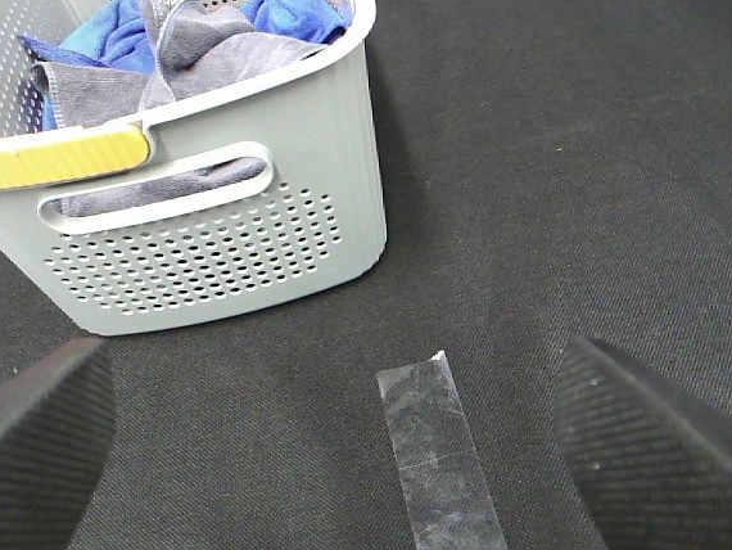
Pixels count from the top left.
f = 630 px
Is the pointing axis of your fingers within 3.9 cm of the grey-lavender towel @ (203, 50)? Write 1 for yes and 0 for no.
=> 0
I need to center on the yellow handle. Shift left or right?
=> Left.
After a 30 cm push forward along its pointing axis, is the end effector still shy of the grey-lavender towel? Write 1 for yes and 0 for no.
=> 1
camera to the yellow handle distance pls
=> About 29.1 cm.
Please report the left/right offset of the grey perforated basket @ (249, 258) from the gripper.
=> Left by 4.8 cm.
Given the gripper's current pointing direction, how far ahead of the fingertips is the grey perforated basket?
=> About 24.9 cm.
